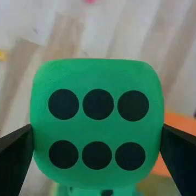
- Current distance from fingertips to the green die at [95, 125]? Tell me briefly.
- Around 1.4 centimetres to the green die at [95, 125].
